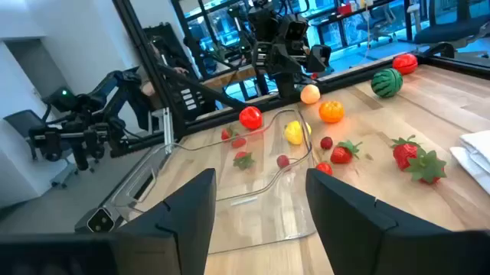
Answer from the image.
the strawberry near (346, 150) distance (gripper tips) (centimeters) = 31.7
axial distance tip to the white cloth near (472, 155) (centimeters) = 17.0
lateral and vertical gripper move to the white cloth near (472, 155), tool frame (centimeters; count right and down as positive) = [26.2, 6.8]
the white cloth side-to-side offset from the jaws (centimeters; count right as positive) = 26.2
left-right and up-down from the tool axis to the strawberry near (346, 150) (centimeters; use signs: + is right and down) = [15.1, 10.0]
